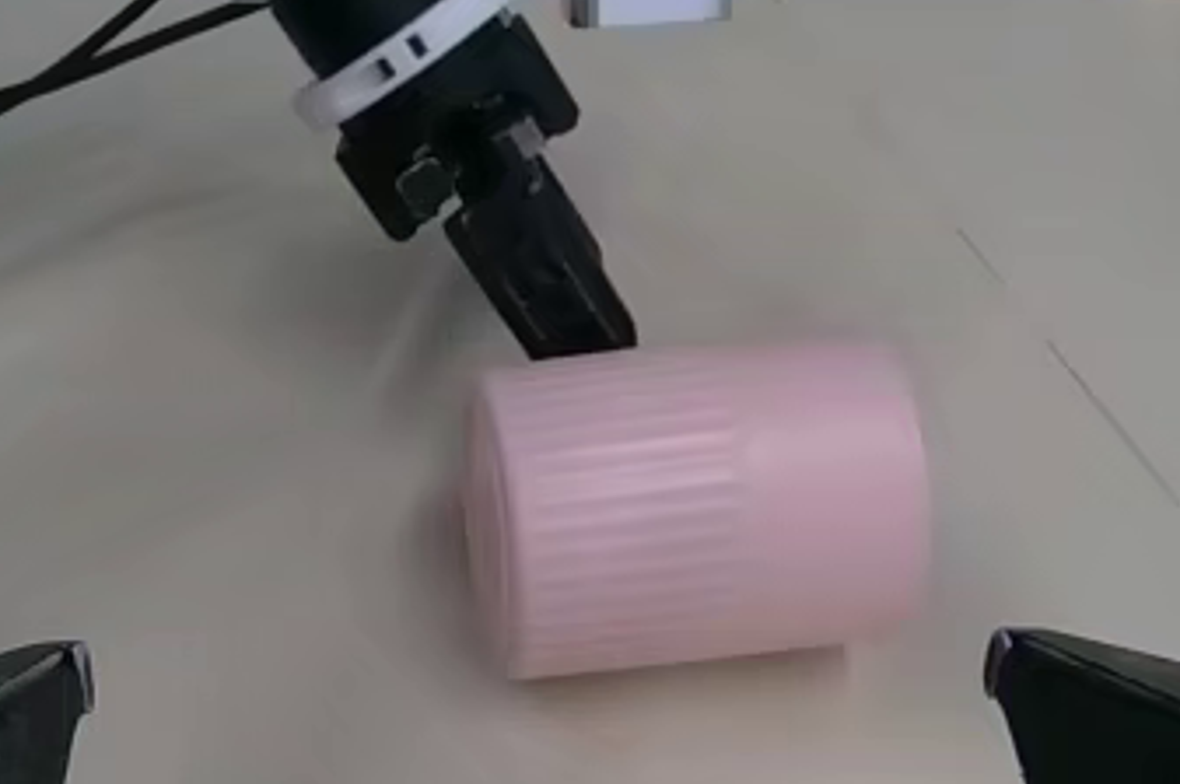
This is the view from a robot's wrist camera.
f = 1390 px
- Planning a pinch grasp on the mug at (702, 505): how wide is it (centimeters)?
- 7.2 cm
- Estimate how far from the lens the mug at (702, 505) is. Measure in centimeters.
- 29.1 cm
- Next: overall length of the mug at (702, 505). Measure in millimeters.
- 101 mm
